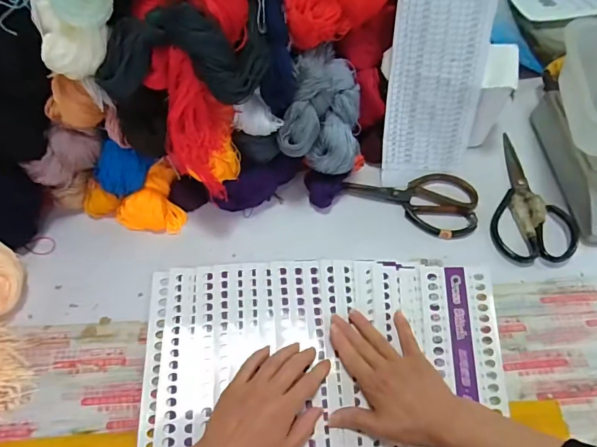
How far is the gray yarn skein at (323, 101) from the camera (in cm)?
52.8
